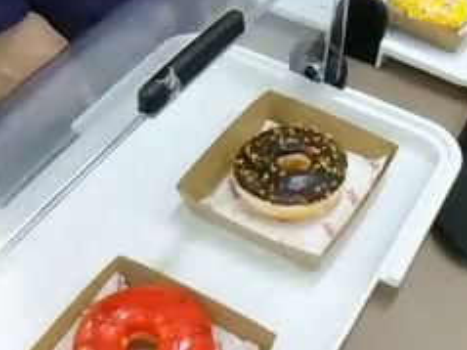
### Which side of centre would the white plastic tray at (124, 208) appear on in a copy of this photo wrongly mirrored left-to-right once, right or left?
Right.

### If the chocolate donut at (290, 169) tows the red donut at (141, 339) behind it, which way is the pair heading in the image, right or left?
Right.

### Would a leftward swipe starting at the red donut at (141, 339), as seen by the camera, head toward the chocolate donut at (290, 169)?
No.

